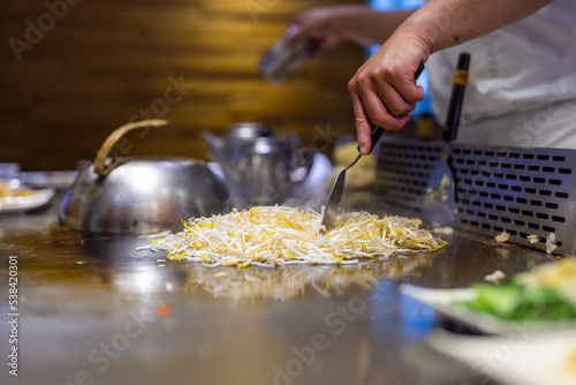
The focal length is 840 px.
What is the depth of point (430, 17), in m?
1.038
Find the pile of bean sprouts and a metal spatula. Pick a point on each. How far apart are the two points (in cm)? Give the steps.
Pile of bean sprouts: pixel (290, 239), depth ≈ 103.2 cm
Metal spatula: pixel (441, 167), depth ≈ 120.7 cm
Difference in the image plane ≈ 23.7 cm
Depth difference = 120.7 - 103.2 = 17.5 cm
Straight-line distance = sqrt(difference in the image plane^2 + depth difference^2) = sqrt(23.7^2 + 17.5^2) = 29.5 cm
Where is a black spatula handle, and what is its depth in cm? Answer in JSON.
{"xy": [378, 128], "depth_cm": 106.7}
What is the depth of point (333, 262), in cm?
99.4
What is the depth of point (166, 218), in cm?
118.4
